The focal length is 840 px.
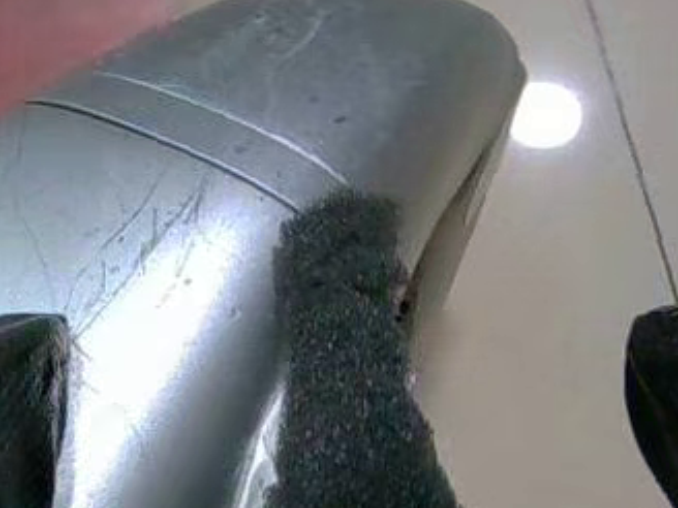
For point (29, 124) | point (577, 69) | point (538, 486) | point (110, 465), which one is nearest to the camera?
point (110, 465)

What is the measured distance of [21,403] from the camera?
8.3 centimetres

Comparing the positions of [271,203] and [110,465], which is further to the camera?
[271,203]

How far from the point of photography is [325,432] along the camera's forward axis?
0.364 ft

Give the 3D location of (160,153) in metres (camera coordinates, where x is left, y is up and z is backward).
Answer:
(0.032, 0.018, -0.148)

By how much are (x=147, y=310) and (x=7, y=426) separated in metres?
0.045

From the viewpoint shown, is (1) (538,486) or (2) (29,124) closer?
(2) (29,124)

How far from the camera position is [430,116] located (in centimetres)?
19.6

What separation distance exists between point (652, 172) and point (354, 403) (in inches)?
22.51

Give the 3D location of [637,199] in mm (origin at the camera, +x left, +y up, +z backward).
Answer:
(-216, 39, -622)

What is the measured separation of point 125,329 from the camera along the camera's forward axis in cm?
11.9

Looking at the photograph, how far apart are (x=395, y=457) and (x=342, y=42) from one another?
0.114 metres

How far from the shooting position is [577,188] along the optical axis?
0.630m

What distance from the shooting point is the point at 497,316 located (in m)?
0.583

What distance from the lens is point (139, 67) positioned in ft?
0.563

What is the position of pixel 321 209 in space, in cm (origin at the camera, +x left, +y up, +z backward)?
(0.3, 0.8, -14.6)

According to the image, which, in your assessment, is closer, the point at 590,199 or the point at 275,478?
the point at 275,478

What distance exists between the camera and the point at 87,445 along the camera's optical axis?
0.105 m

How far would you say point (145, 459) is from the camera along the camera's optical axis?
10.6 cm

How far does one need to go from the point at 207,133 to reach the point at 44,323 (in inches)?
2.73

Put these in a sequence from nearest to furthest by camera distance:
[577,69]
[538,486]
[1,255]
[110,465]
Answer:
[110,465], [1,255], [538,486], [577,69]

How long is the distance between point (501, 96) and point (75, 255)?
15.3 centimetres

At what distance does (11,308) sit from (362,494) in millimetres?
57
